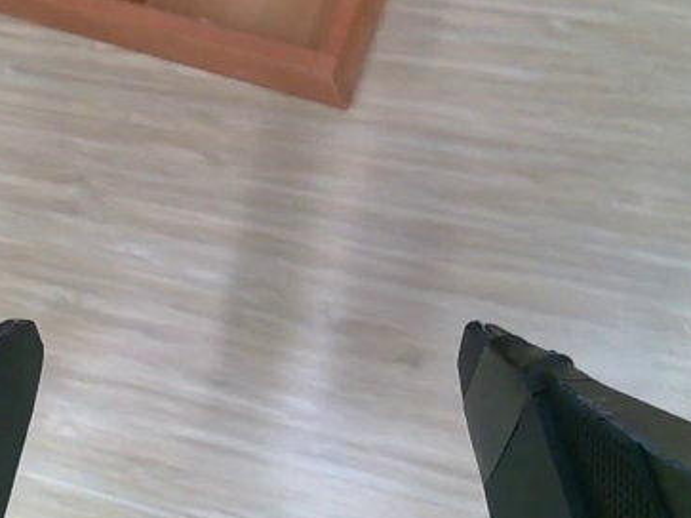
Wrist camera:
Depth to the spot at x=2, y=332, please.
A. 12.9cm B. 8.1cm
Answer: A
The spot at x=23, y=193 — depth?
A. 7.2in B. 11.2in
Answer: B
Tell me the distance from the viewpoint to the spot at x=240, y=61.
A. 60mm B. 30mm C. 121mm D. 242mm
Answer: D
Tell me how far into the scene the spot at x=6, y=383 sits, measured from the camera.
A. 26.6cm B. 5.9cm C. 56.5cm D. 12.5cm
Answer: D
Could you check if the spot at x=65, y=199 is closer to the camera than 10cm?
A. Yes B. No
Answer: B
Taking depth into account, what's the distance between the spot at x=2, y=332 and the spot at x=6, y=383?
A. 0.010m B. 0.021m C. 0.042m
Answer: A
